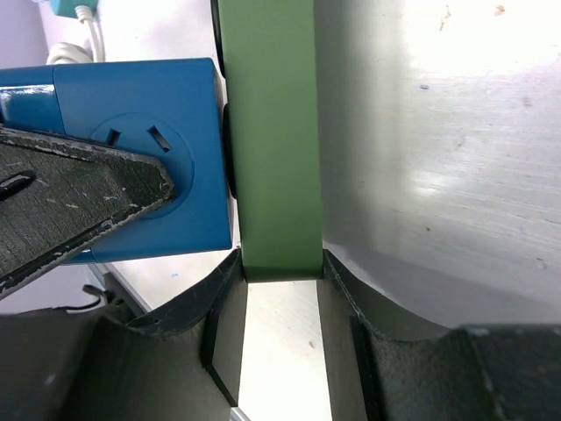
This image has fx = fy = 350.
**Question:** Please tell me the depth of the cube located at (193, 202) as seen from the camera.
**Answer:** 4.2 inches

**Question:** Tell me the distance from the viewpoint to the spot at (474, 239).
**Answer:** 4.4 inches

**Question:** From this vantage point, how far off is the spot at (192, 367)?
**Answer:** 2.4 inches

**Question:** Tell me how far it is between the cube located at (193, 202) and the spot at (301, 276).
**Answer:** 1.9 inches

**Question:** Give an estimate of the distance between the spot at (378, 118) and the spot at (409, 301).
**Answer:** 2.8 inches

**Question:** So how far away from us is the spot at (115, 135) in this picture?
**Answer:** 3.9 inches

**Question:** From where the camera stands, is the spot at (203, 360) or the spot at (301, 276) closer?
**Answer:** the spot at (203, 360)

